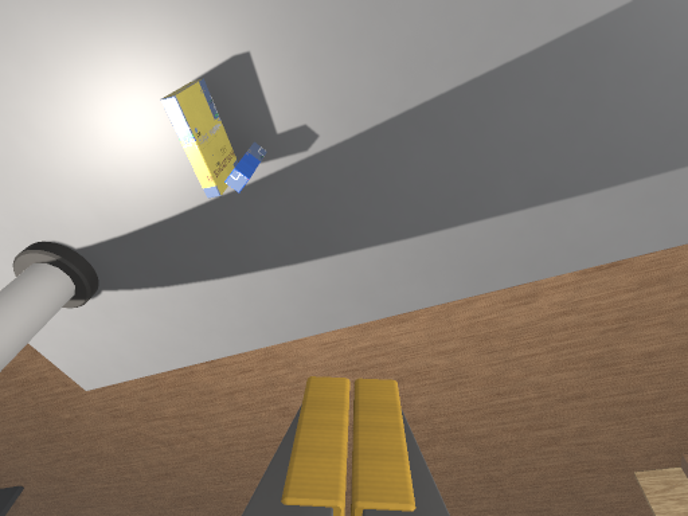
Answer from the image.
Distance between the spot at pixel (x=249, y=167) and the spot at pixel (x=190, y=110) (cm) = 6.2
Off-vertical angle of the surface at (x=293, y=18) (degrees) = 90
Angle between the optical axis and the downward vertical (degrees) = 36
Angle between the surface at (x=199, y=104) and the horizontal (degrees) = 90
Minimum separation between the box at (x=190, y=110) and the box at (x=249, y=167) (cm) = 0.9
